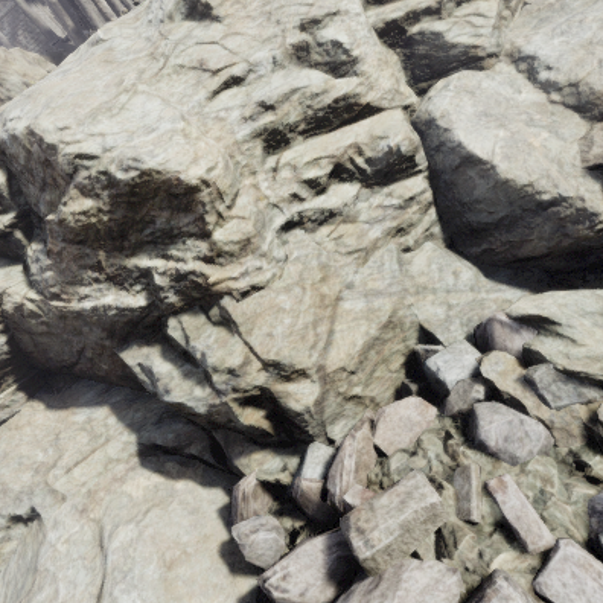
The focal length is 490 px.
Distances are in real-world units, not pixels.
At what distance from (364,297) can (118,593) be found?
16.1 ft

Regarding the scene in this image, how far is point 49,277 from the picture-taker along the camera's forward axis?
6809 millimetres

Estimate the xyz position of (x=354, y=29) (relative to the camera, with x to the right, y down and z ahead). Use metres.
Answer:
(0.75, -3.94, 7.04)

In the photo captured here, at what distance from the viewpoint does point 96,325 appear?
7.02 m

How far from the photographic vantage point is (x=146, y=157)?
5636 millimetres

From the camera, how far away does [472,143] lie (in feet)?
22.4

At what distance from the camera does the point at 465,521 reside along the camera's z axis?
488cm

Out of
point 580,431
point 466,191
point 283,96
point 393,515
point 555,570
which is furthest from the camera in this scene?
point 466,191

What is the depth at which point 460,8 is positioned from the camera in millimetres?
7765

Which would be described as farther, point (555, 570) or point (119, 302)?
point (119, 302)

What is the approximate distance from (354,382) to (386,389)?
640 millimetres

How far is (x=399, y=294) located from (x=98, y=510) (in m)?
5.54

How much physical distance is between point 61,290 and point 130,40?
13.2 feet

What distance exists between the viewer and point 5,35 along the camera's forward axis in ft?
91.1

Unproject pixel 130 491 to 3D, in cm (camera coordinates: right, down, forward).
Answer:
(-264, 290, 738)

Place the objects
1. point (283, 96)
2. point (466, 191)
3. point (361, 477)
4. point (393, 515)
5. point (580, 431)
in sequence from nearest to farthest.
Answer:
point (393, 515) < point (580, 431) < point (361, 477) < point (283, 96) < point (466, 191)

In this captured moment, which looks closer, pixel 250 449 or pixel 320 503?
pixel 320 503

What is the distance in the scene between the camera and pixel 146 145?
5.77 m

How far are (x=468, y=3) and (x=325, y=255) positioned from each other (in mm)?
4774

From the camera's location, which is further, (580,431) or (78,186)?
(78,186)

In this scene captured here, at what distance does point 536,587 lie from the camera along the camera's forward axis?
431cm

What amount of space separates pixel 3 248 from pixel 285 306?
15.6ft

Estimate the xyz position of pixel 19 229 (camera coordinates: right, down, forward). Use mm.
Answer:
(-4309, -1104, 7158)
